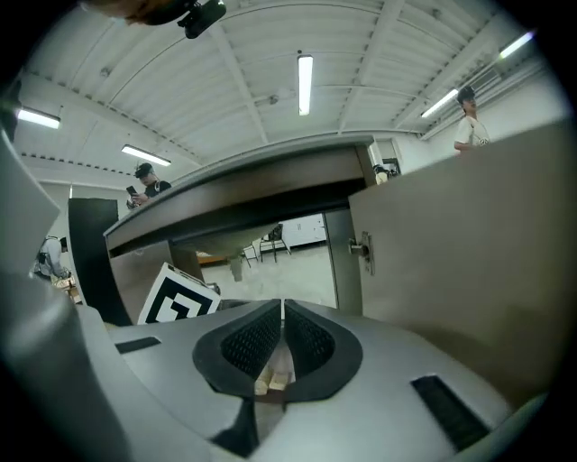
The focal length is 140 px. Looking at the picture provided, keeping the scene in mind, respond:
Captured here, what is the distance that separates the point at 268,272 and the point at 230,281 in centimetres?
59.2

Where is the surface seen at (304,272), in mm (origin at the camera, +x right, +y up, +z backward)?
(230, -536, -1712)

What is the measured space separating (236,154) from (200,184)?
12.415ft

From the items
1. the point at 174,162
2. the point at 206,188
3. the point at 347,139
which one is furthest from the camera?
the point at 174,162

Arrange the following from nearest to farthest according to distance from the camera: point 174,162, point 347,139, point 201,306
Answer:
point 201,306 < point 347,139 < point 174,162

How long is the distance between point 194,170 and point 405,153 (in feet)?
20.353

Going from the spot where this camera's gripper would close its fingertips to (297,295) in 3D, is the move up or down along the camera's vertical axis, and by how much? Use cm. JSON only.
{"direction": "down", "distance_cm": 55.3}

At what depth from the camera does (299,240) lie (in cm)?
284.7

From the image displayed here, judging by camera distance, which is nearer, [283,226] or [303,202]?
[303,202]

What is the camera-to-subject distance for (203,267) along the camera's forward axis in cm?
292.4

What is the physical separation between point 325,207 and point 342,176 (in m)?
0.053

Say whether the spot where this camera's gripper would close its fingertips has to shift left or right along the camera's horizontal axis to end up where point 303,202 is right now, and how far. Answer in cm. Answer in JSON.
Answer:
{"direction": "right", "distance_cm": 3.3}

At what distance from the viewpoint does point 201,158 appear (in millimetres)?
3125

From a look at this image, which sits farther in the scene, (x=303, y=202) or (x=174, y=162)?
(x=174, y=162)

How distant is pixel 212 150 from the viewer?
2.955 metres

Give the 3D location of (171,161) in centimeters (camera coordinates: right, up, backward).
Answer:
(-308.5, 187.1, -279.9)

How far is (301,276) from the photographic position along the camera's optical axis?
5.308 ft

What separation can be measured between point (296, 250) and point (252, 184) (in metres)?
2.873

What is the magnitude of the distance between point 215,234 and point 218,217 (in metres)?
0.036

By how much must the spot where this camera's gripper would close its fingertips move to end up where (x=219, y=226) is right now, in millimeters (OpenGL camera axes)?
(-111, 61, -121)

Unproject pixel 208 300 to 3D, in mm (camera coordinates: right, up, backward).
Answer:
(-80, -70, -121)

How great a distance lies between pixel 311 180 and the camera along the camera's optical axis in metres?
0.194

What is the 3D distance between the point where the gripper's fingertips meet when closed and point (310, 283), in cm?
139.6

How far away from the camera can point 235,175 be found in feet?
0.655

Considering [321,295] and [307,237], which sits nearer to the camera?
[321,295]

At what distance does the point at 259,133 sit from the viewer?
111.51 inches

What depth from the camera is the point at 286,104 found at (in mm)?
2061
